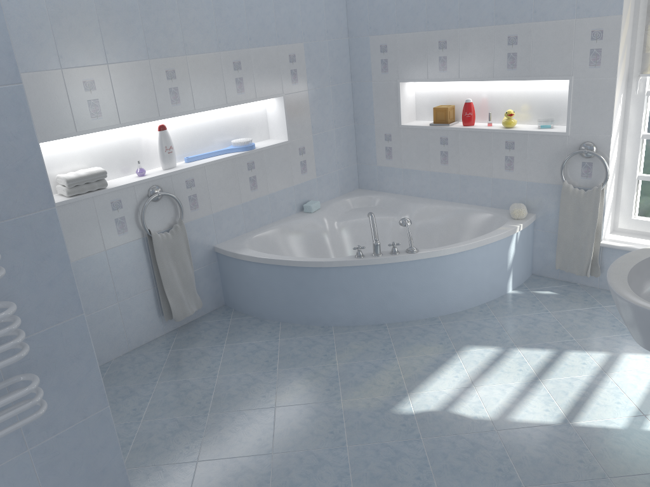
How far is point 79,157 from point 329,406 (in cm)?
197

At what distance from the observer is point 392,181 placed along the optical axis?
179 inches

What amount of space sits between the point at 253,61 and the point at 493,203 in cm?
193

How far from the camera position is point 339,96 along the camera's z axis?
4440 mm

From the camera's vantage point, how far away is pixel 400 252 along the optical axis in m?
3.38

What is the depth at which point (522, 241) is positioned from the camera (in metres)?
3.72

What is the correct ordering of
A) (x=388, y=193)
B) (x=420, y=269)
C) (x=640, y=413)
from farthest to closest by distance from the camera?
(x=388, y=193) > (x=420, y=269) > (x=640, y=413)

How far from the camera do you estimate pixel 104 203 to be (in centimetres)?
317

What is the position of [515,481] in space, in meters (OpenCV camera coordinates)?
(0.75, 0.94, 2.22)

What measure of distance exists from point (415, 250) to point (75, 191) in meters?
1.94

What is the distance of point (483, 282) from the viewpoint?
3574 mm

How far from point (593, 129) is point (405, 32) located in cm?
148

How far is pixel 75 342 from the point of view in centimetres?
168

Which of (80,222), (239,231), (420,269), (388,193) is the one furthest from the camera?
(388,193)

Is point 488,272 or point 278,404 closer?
point 278,404

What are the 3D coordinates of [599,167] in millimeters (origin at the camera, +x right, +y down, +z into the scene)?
(1677, -463, 3439)

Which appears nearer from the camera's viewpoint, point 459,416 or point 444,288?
point 459,416

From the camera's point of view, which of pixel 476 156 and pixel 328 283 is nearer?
pixel 328 283

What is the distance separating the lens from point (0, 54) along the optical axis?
1.40 m

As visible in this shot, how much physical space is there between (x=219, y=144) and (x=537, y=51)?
2.15 meters

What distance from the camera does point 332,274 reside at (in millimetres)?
3394

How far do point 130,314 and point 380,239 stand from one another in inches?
75.0

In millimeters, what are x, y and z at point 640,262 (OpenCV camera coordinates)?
(1152, 71, 2057)
